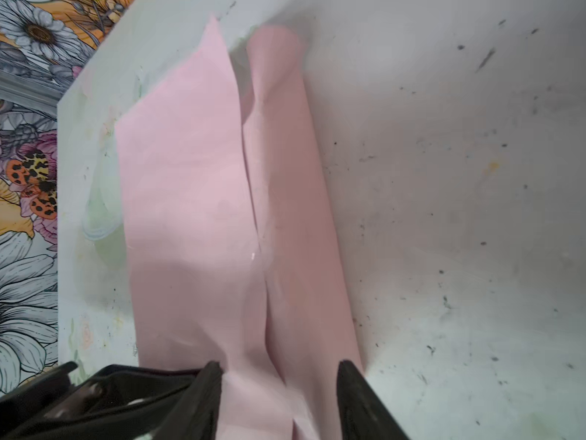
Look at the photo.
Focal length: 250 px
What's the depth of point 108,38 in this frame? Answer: 403 millimeters
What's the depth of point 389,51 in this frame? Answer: 161 millimeters
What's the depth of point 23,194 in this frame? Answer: 534 millimeters
